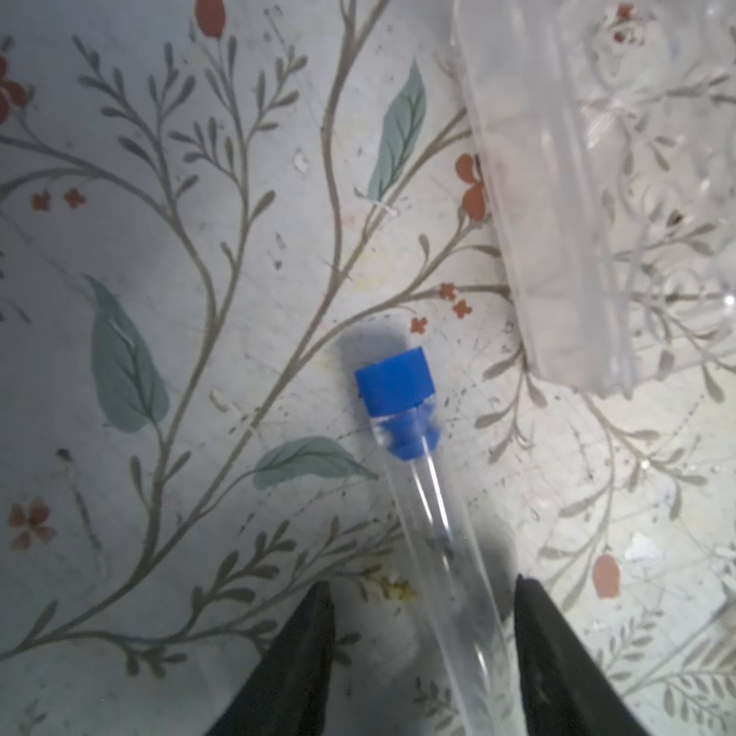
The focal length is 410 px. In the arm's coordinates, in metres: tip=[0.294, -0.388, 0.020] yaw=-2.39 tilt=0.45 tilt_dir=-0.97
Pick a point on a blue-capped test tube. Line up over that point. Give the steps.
Blue-capped test tube: pixel (430, 503)
Where the gripper would land: (419, 593)
Gap right in the image ≈ 0.003 m
Gap up in the image ≈ 0.021 m
Image right, in the arm's axes = (cos(yaw), sin(yaw)) = (cos(-2.39), sin(-2.39)) = (-0.731, -0.683)
Image up, in the arm's axes = (-sin(yaw), cos(yaw)) = (0.683, -0.731)
Move = gap right × image right + gap up × image up = 0.003 × (-0.731, -0.683) + 0.021 × (0.683, -0.731) = (0.012, -0.017) m
New position = tip + move = (0.294, -0.388) + (0.012, -0.017) = (0.306, -0.405) m
Length of the move = √(0.012² + (-0.017)²) = 0.021 m
Lined up before moving (within 0.02 m)? 0.021 ≥ 0.02, so no
